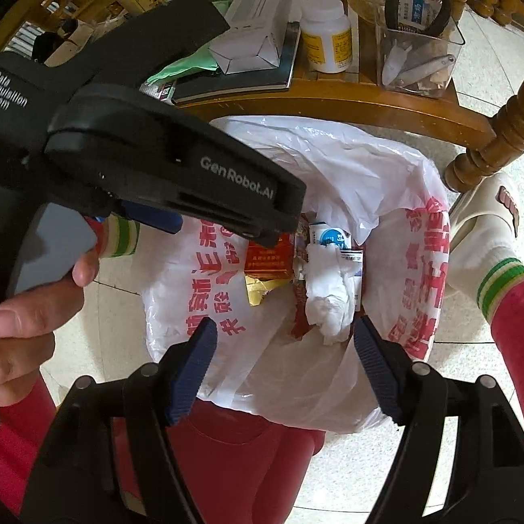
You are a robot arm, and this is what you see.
Moving sideways, through which edge could the bag at (373, 186) leave the frame only after the longer trip: left or right? left
If this photo were cut into a left photo and a right photo, which one, left or right, would the bag at (373, 186) mostly fit into? right
